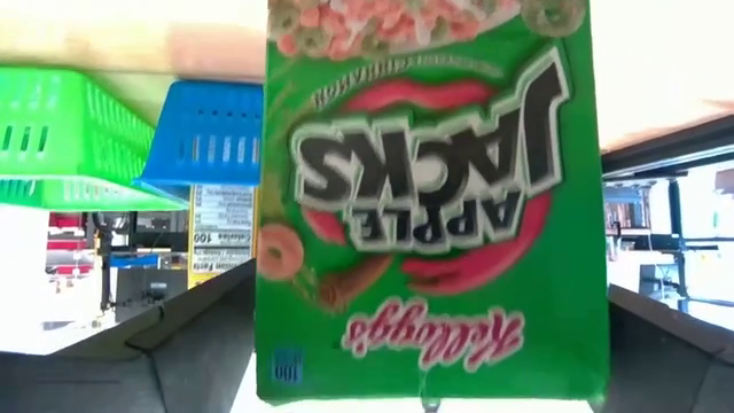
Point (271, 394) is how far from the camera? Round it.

7 cm

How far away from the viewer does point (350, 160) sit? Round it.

8 cm

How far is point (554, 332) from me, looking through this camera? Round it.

7 cm

